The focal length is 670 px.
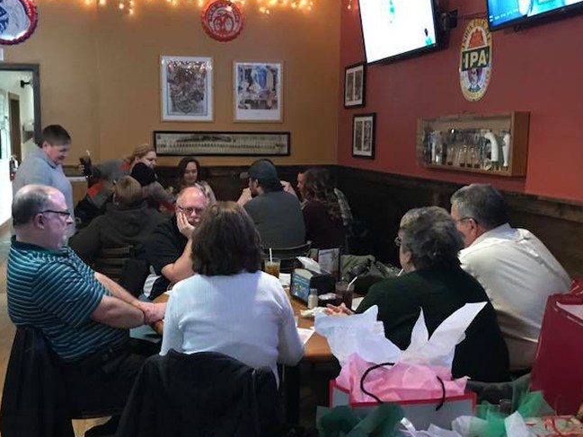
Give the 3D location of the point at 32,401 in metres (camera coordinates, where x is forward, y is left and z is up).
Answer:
(2.26, 0.88, -0.62)

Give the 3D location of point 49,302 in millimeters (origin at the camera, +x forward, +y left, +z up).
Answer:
(2306, 839, -293)

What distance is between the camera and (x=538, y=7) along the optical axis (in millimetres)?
3381

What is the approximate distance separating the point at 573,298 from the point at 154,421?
1.11m

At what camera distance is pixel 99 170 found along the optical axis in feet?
18.6

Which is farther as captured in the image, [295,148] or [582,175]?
[295,148]

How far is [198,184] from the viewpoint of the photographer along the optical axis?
18.8ft

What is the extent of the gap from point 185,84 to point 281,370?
13.5ft

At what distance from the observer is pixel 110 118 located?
20.6 ft

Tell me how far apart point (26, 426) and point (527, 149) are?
2.87 metres

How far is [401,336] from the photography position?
218cm

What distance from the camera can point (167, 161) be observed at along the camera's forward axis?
6.40 m

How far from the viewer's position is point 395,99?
5.37 m

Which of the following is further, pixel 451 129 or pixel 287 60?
pixel 287 60

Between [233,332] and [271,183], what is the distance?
250cm

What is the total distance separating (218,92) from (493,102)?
121 inches

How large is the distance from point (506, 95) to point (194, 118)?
3306mm

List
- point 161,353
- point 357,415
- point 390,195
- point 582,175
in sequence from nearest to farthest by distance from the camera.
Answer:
point 357,415, point 161,353, point 582,175, point 390,195

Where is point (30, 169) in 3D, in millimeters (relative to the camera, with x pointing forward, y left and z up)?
(4532, 1784, 337)

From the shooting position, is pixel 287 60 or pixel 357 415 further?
pixel 287 60

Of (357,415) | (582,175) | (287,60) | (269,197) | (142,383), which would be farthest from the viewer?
(287,60)

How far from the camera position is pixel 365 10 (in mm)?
5337

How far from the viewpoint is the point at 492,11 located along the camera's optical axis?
3739 mm
